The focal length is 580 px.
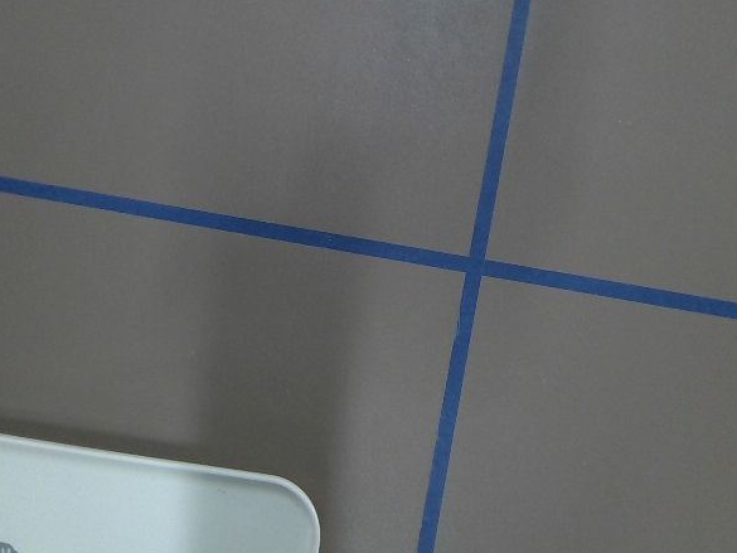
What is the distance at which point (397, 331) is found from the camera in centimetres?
36.6

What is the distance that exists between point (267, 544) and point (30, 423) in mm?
171

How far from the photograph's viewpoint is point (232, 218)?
0.369 meters

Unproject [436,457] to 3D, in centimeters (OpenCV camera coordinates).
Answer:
(4.2, 11.3, 36.4)

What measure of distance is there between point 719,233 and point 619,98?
10.4 centimetres

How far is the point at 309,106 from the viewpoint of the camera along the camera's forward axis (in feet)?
1.212

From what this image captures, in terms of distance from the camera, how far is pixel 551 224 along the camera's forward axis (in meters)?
0.364

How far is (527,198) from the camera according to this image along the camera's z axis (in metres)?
0.364

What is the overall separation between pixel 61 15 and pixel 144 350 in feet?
0.743

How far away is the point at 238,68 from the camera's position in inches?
14.61

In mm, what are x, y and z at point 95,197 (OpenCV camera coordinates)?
(-177, -51, 372)

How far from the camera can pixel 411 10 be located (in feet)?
1.209

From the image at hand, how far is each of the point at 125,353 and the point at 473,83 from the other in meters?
0.280

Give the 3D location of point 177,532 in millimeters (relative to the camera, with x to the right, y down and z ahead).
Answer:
(-120, 161, 365)

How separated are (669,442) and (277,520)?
0.247 metres

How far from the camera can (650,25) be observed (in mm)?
364

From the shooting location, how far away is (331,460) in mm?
366

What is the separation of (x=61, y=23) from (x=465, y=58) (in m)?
0.264
